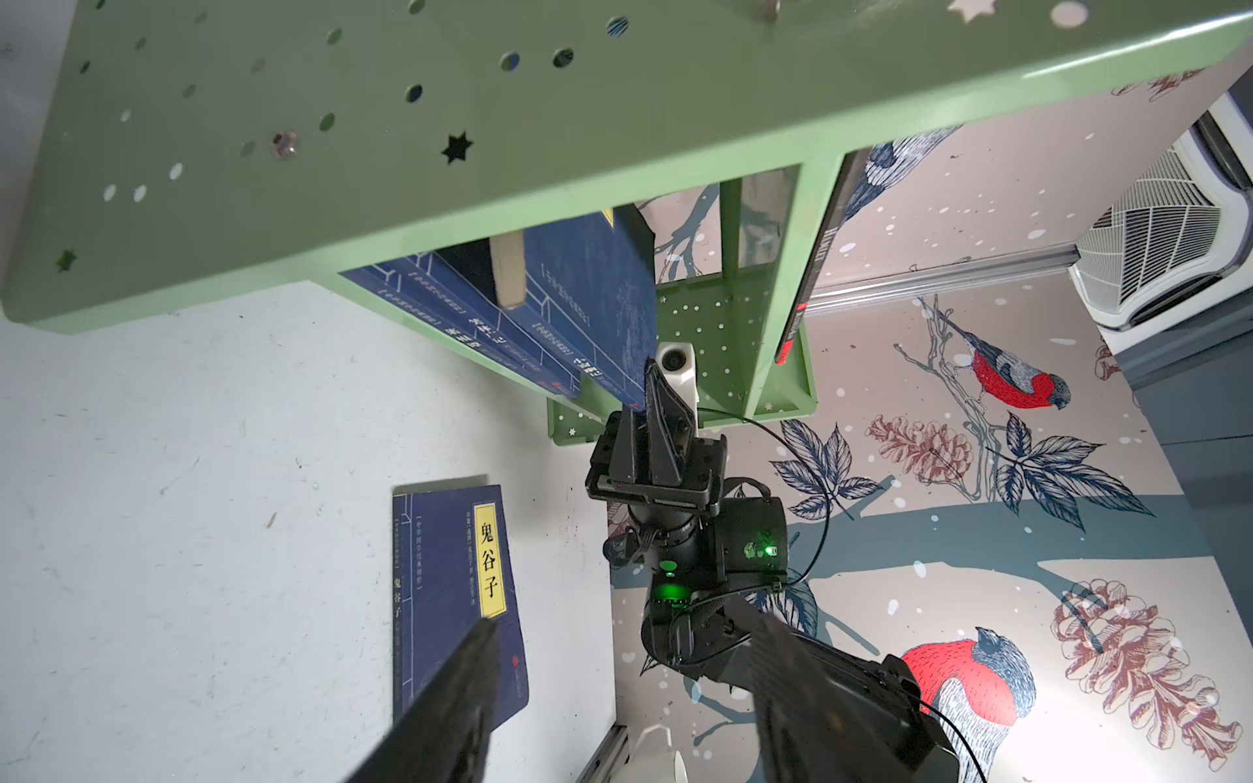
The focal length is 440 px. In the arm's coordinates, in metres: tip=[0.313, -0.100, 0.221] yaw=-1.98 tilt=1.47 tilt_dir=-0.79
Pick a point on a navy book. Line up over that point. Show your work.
Navy book: pixel (419, 284)
Where the gripper would land: left of the image
Offset right in the image ≈ -0.024 m, ignoring height (the point only appears right of the landing spot because of the viewpoint)
Offset up in the image ≈ 0.105 m
Image right, in the arm's axes = (cos(yaw), sin(yaw)) = (cos(-1.98), sin(-1.98)) = (-0.398, -0.917)
Image up, in the arm's axes = (-sin(yaw), cos(yaw)) = (0.917, -0.398)
Move = offset right × image right + offset up × image up = -0.024 × (-0.398, -0.917) + 0.105 × (0.917, -0.398) = (0.106, -0.020) m
Goal = tip + move = (0.313, -0.100) + (0.106, -0.020) = (0.419, -0.120) m
Distance to move = √(0.106² + (-0.020)²) = 0.108 m
Lined up already (within 0.02 m)? 0.108 ≥ 0.02, so no
